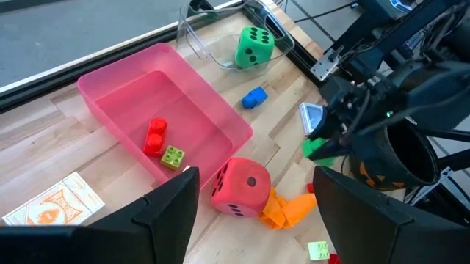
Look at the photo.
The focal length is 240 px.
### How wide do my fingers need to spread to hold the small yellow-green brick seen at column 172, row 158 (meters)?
0.034 m

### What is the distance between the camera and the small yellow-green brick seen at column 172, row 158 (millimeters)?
412 mm

